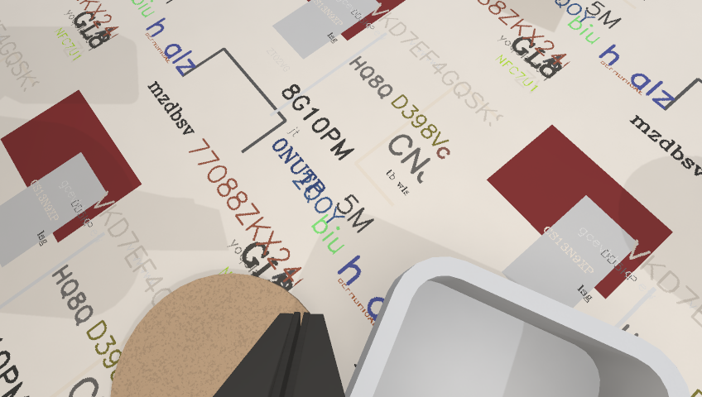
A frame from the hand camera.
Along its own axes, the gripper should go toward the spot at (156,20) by 11.5 centimeters left and 12.5 centimeters up.
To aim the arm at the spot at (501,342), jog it 8.6 centimeters right and 3.9 centimeters down.
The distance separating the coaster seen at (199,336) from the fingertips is 8.9 centimeters.
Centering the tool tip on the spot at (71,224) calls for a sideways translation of 14.0 centimeters left.
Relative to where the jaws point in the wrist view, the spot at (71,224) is 0.6 centimeters up.
